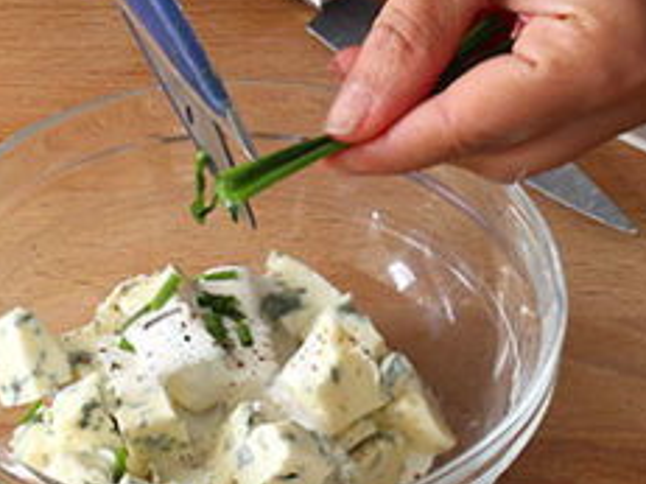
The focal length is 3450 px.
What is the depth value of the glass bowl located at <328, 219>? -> Depth: 0.870 meters.
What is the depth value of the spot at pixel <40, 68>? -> Depth: 0.917 meters.
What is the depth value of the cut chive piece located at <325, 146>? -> Depth: 0.802 meters.
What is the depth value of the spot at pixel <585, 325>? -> Depth: 0.851 meters.
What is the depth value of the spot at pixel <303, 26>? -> Depth: 0.935 meters.
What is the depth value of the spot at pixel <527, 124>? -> Depth: 0.792 meters.
